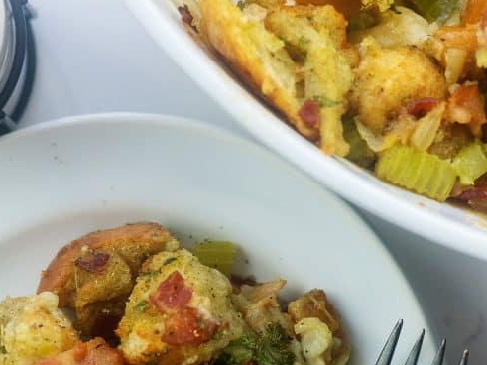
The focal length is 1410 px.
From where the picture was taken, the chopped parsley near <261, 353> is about 448 mm away.
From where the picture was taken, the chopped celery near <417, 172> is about 398 mm away.
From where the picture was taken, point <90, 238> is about 469 mm away.
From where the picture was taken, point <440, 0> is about 417 mm away.
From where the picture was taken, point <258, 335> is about 450 mm away.
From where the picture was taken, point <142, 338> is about 440 mm away.
